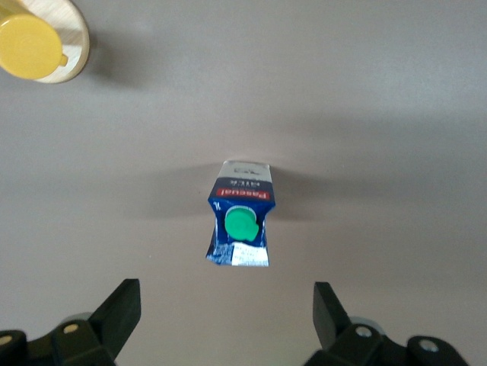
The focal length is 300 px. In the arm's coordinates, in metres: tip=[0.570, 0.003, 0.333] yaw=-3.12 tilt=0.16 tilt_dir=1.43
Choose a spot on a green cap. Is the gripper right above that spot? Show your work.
Green cap: at (240, 225)
Going straight down, the gripper lands at: (239, 214)
Error right in the picture ~ 0.001 m
Error up in the picture ~ -0.011 m
Picture right, in the arm's axes = (cos(yaw), sin(yaw)) = (cos(-3.12), sin(-3.12)) = (-1.000, -0.022)
Picture up, in the arm's axes = (-sin(yaw), cos(yaw)) = (0.022, -1.000)
Move = error right * picture right + error up * picture up = 0.001 * (-1.000, -0.022) + (-0.011) * (0.022, -1.000) = (-0.001, 0.011) m
Goal = tip + move = (0.570, 0.003) + (-0.001, 0.011) = (0.569, 0.014) m
Distance to move = sqrt((-0.001)**2 + 0.011**2) = 0.011 m
Lined up (within 0.02 m)? 0.011 < 0.02, so yes
